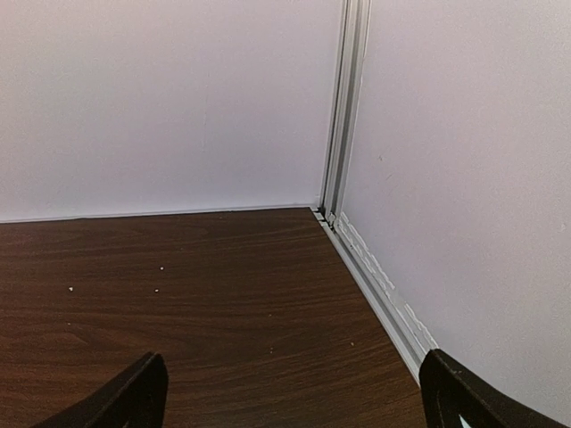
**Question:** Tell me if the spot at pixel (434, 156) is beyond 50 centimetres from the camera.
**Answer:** Nope.

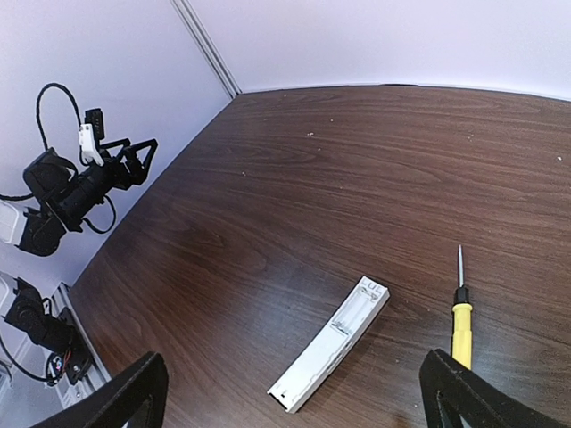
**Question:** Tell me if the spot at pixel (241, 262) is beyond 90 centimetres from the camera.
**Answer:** Nope.

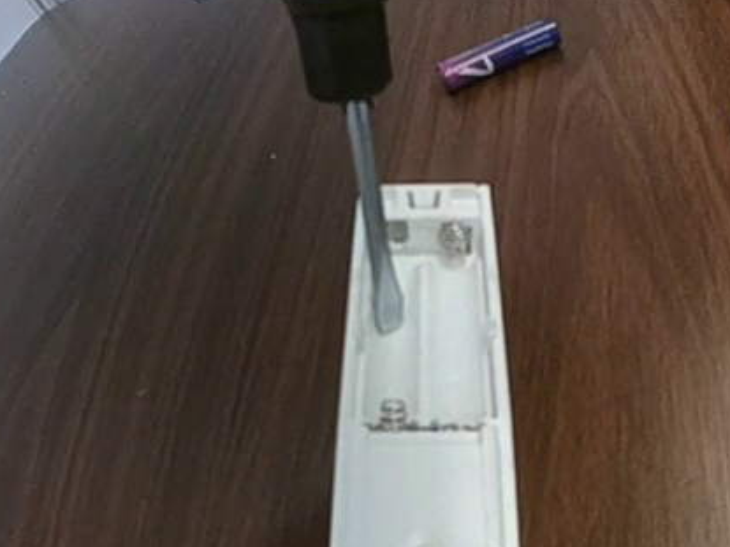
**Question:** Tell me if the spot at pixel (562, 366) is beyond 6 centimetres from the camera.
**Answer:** Yep.

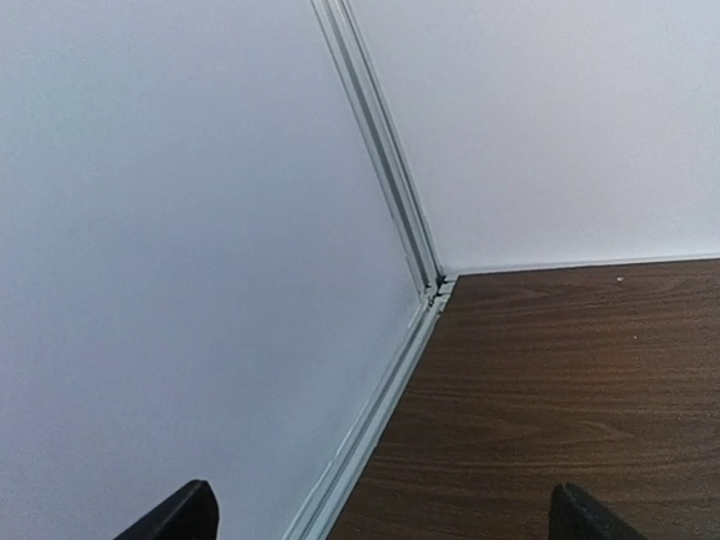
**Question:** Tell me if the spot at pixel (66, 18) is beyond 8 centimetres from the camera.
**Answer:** Yep.

